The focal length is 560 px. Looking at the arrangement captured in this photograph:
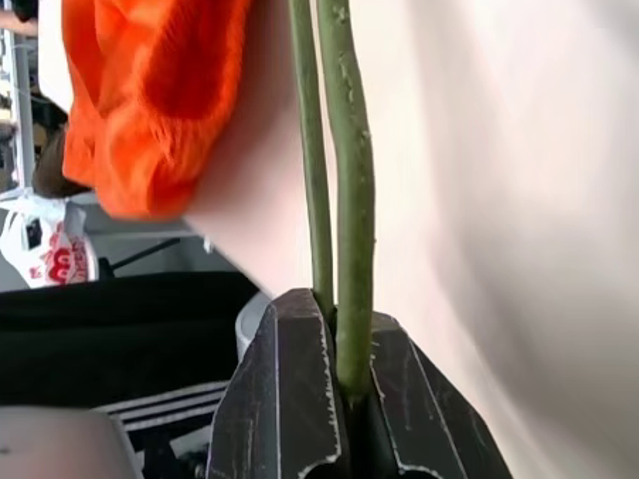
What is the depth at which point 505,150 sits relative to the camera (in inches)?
4.54

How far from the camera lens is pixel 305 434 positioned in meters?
0.058

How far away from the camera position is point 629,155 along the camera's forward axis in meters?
0.096

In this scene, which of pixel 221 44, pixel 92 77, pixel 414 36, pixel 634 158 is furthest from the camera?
pixel 92 77

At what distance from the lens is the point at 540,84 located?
0.108 m

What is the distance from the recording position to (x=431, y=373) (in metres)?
0.070

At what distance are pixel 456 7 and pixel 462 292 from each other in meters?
0.061

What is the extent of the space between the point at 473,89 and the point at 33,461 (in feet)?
0.843

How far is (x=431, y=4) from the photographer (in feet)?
0.430

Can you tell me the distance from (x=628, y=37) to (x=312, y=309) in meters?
0.068

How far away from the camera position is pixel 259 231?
0.665 ft

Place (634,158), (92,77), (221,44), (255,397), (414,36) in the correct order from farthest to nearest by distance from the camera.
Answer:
(92,77) → (221,44) → (414,36) → (634,158) → (255,397)

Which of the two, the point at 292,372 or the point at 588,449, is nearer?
the point at 292,372

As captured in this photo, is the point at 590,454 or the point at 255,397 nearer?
the point at 255,397

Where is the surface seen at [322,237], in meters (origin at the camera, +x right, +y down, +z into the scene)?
(0.000, 0.000, 0.100)

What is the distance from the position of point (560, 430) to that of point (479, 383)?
20mm

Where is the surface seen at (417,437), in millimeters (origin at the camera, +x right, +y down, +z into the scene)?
(11, 22, 61)

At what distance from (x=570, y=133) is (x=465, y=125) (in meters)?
0.025

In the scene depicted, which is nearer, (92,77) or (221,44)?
(221,44)

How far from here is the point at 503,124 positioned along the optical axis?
0.116m

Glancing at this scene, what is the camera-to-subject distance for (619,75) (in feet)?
0.317

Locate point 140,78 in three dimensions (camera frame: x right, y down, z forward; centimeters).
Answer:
(-6.1, -5.5, 19.1)

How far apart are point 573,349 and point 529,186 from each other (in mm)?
32
